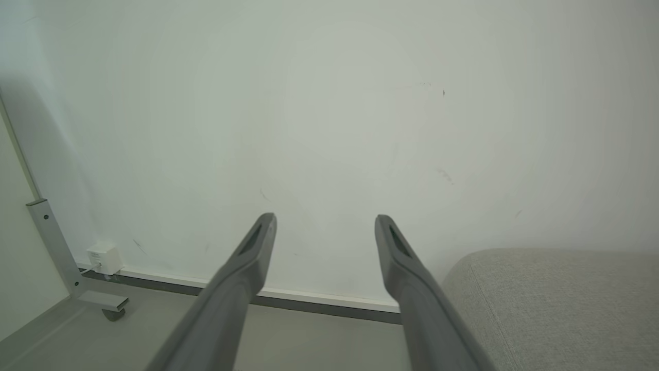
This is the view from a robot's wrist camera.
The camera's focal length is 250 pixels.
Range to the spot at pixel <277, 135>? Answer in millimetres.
571

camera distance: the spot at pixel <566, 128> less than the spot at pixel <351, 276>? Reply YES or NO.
YES.

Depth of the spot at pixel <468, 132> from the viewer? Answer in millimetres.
486

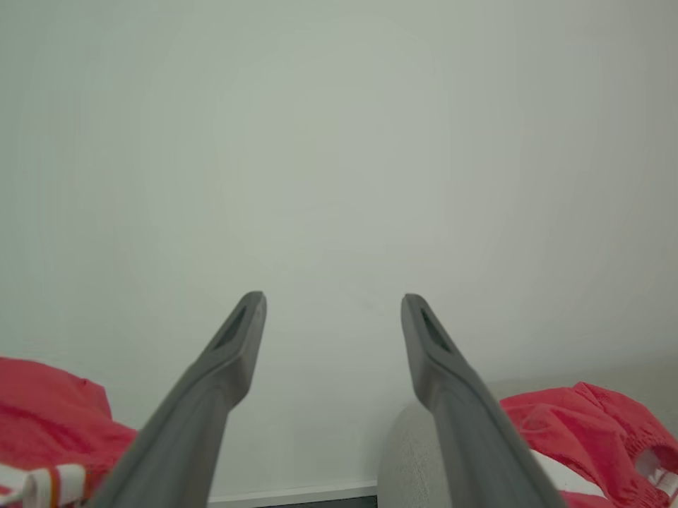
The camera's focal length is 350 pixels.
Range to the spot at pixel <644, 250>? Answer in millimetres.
568

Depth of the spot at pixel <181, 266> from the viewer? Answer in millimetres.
570

